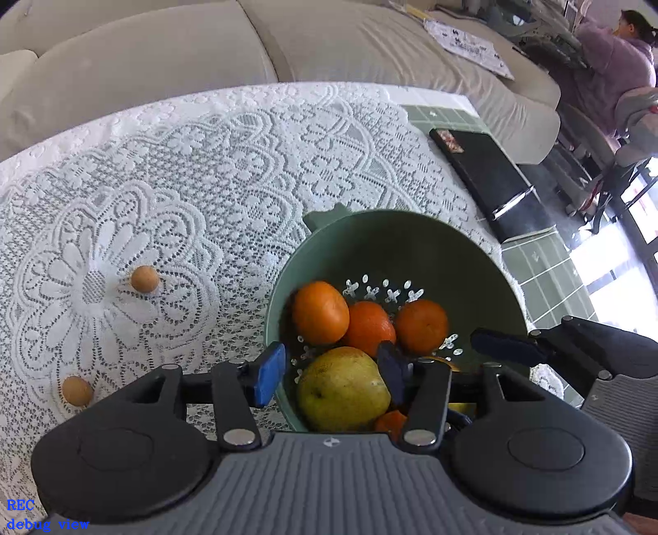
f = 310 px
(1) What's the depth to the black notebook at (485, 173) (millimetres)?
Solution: 394 millimeters
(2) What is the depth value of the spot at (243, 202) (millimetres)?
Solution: 300 millimeters
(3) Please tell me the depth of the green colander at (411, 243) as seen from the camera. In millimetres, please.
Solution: 248 millimeters
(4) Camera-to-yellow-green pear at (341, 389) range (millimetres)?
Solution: 179 millimeters
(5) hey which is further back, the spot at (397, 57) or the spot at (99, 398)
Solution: the spot at (397, 57)
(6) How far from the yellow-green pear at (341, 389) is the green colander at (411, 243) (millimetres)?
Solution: 133 millimeters
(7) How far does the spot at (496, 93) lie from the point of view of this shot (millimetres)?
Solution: 655 millimeters
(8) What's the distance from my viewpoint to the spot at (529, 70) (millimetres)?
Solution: 715 millimeters
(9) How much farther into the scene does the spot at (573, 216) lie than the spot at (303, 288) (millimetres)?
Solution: 960 millimeters
